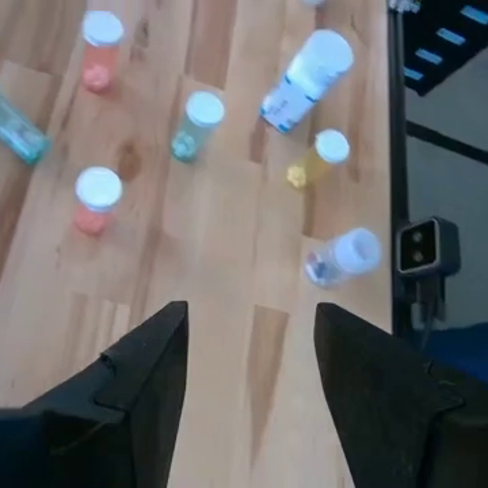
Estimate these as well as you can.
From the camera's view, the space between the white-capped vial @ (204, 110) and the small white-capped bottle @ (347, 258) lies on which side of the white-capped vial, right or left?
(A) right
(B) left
(A) right
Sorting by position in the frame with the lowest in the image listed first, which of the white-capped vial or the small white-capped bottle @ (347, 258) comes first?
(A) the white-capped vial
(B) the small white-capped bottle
(B) the small white-capped bottle
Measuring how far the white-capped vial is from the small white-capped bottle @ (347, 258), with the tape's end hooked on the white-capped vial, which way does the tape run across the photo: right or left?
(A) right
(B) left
(A) right
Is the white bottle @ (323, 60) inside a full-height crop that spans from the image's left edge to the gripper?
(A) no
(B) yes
(A) no
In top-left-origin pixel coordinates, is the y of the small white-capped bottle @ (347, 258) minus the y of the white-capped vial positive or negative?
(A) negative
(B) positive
(B) positive
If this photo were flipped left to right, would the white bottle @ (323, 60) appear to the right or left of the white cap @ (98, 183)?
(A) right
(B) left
(B) left
